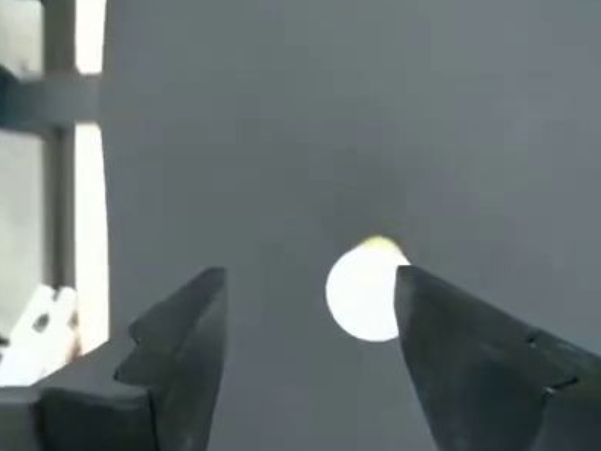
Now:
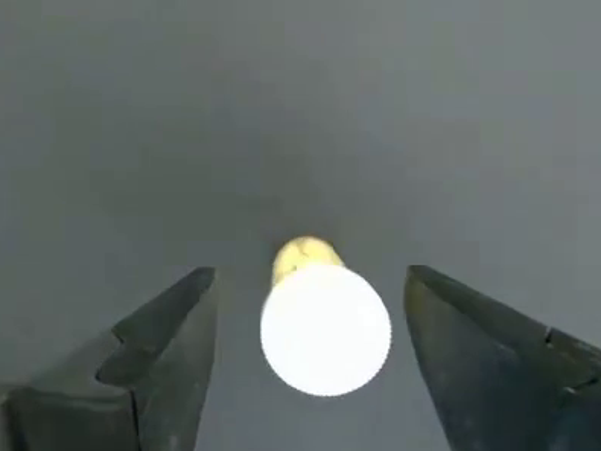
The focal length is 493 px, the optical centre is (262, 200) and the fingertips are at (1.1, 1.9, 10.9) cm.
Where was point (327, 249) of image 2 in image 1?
[391, 246]
